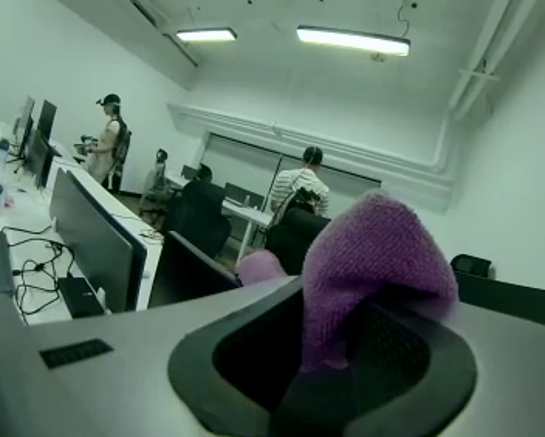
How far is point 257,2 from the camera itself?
2.359 m

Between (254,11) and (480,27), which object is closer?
(480,27)

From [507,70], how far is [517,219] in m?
1.708

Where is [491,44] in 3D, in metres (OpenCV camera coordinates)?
(1.810, -1.406, 1.046)

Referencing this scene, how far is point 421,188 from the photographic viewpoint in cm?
291.4

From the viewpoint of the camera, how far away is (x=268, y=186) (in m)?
4.254

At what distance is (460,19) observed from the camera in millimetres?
1264

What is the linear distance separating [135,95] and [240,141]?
2.305 metres

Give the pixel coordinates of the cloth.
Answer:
(366, 262)

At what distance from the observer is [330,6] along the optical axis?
6.484 feet

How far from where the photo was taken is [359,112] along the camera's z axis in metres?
3.121

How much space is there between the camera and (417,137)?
2.758 m

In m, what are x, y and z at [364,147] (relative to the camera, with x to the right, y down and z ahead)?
(1.154, -0.874, 2.690)

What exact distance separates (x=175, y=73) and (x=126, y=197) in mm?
2815

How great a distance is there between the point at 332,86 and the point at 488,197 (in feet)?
9.398

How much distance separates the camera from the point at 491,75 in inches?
49.34

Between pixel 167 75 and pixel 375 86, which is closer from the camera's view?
pixel 375 86

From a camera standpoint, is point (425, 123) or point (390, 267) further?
point (425, 123)
